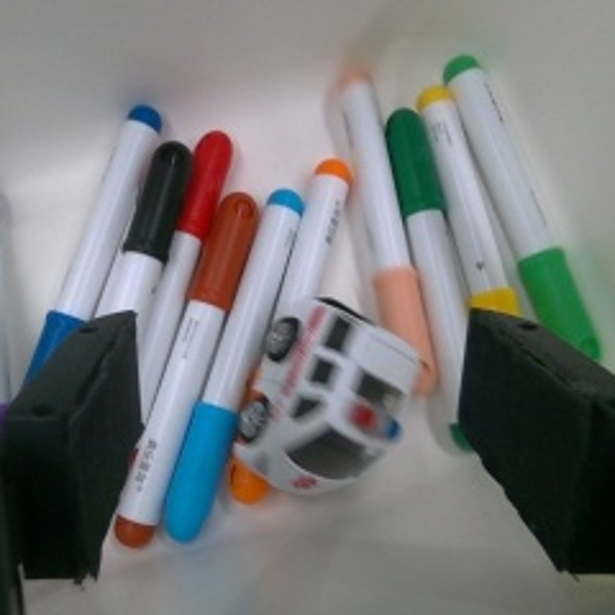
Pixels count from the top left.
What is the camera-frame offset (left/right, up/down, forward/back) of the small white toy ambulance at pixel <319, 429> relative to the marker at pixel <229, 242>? 30 millimeters to the right; 63 millimeters down; 34 millimeters back.
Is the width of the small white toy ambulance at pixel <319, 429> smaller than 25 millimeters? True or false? False.
